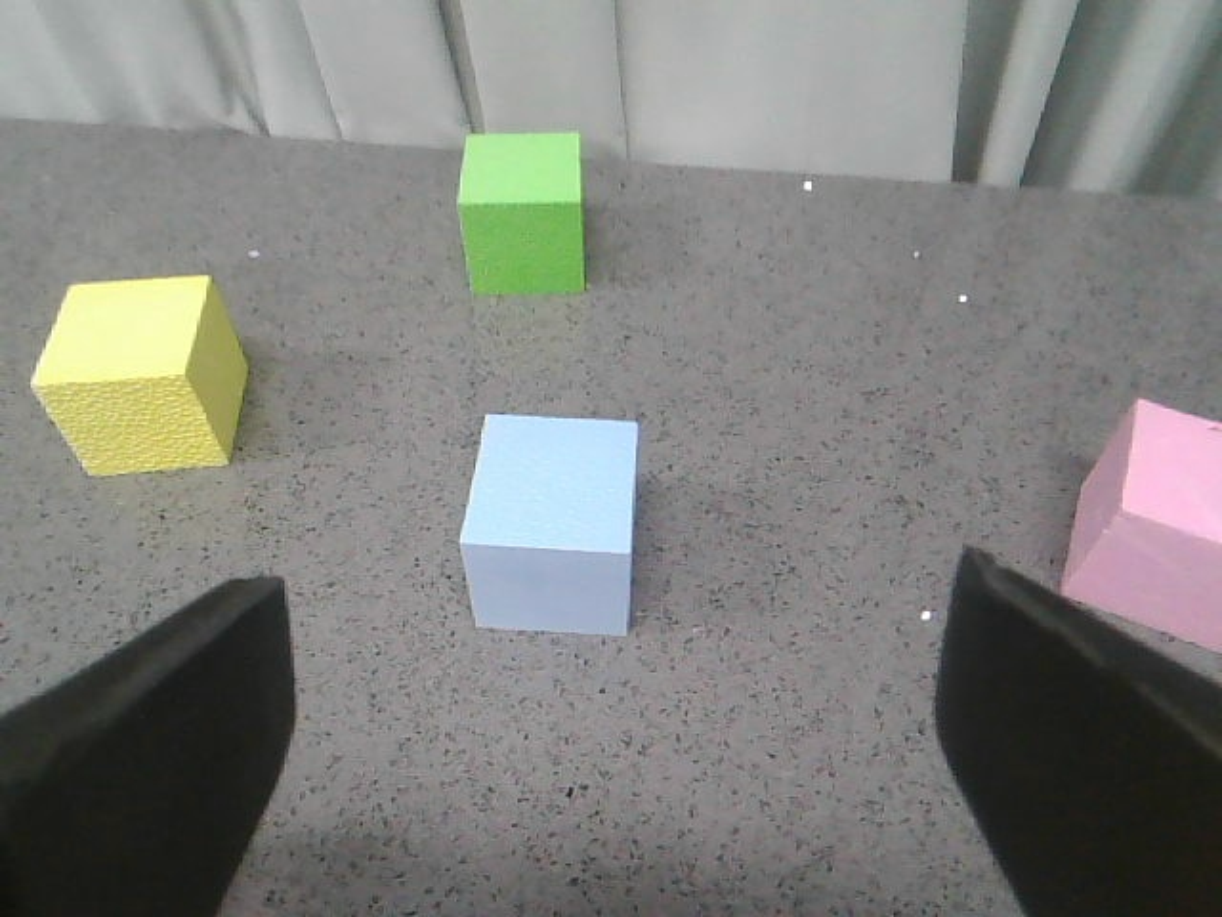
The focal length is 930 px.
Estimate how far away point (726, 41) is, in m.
0.531
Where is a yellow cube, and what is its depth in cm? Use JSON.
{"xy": [146, 371], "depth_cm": 37.9}
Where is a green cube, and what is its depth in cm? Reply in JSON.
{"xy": [522, 211], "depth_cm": 45.6}
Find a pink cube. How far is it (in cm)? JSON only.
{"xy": [1152, 518], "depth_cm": 32.9}
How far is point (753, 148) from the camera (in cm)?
57.2
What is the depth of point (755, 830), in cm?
31.9
